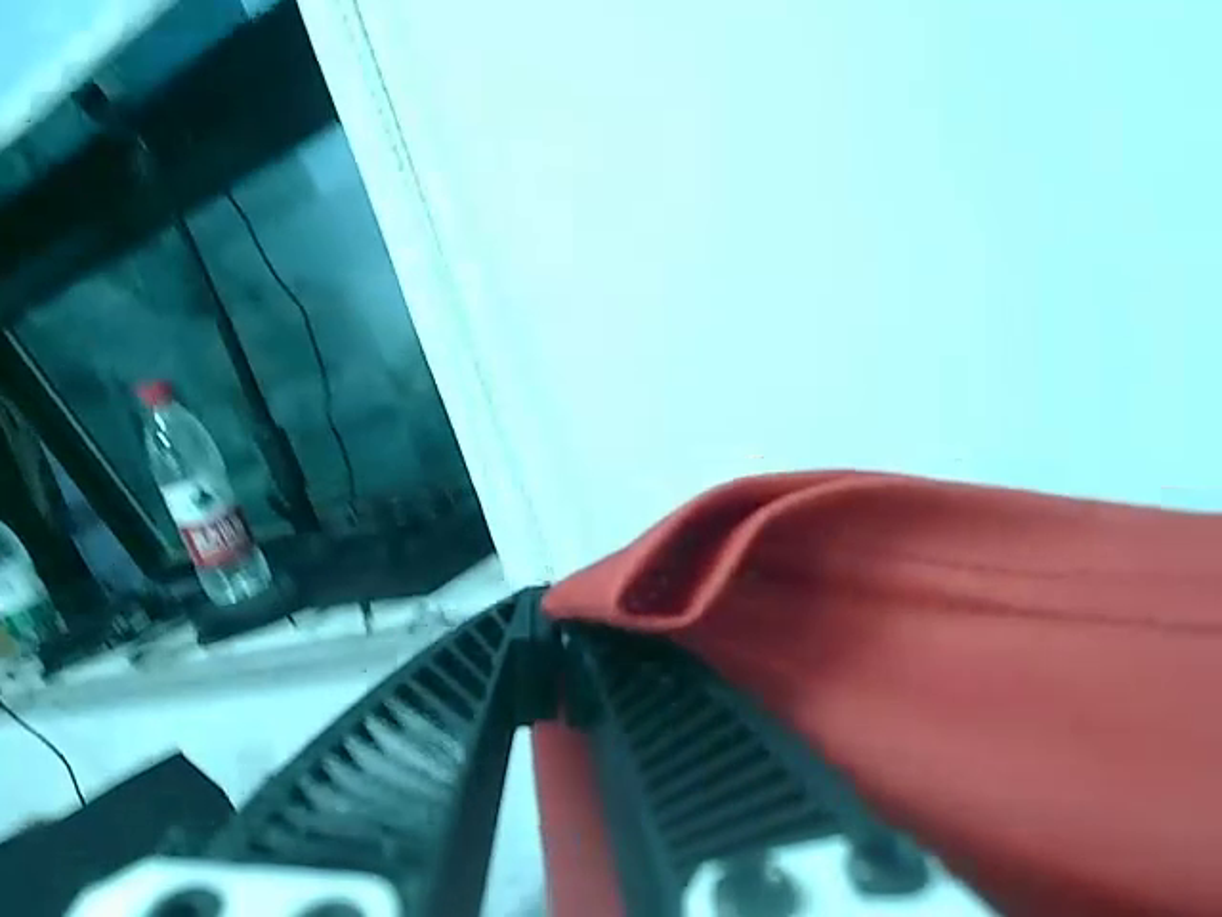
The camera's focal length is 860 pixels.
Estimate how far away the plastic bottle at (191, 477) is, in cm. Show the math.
Real size ≈ 24.3 cm
Opposite edges: (151, 382), (243, 598)
Apparent size = √((243 - 151)² + (598 - 382)²) = 235 px
Depth = focal length · real size / apparent size = 860 · 24.3 / 235 = 88.9 cm
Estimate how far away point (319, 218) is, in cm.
112.3
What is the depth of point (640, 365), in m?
0.548
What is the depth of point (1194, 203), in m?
0.414
